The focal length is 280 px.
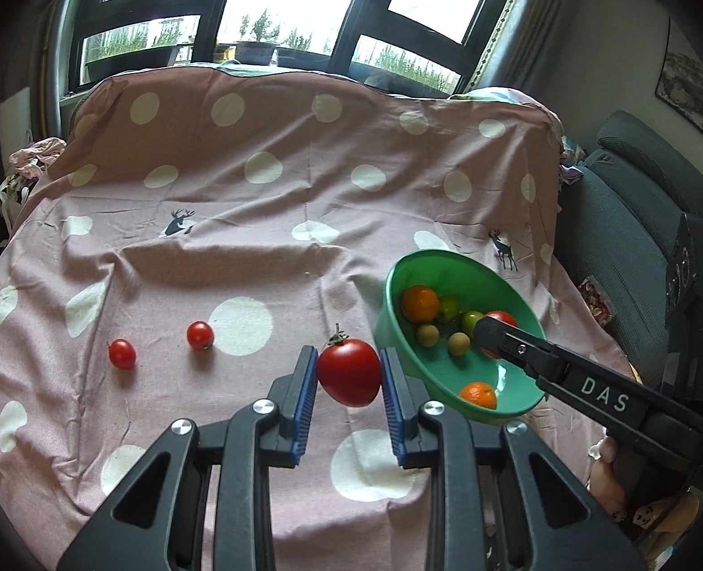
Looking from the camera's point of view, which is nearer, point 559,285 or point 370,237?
point 370,237

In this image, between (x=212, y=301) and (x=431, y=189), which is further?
(x=431, y=189)

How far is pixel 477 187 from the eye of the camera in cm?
53.8

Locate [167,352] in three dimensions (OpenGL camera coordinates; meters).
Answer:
(-0.177, -0.064, -0.218)

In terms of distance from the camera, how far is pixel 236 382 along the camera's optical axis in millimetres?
223

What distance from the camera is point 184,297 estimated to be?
0.265 m

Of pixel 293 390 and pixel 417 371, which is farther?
pixel 417 371

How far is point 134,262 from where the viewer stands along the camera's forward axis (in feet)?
0.809

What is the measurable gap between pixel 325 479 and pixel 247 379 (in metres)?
0.112

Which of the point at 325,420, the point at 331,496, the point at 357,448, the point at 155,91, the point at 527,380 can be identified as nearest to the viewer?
the point at 331,496

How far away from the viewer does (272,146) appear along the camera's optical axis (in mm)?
445

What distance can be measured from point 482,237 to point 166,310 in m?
0.566

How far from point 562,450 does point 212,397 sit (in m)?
0.432

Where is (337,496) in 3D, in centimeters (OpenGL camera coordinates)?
(-1.1, -16.3, -16.8)

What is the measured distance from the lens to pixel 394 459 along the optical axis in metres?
0.179

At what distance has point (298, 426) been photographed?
7.2cm

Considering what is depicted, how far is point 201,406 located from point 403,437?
0.203 metres

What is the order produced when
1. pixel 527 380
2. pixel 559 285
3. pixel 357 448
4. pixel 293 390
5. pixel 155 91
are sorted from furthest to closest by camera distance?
1. pixel 559 285
2. pixel 155 91
3. pixel 527 380
4. pixel 357 448
5. pixel 293 390

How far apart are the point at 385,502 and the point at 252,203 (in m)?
0.391

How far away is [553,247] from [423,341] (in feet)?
1.822

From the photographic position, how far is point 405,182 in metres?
0.531

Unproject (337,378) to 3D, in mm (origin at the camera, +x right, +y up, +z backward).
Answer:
(-5, -37, -106)

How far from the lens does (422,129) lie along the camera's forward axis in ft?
1.759
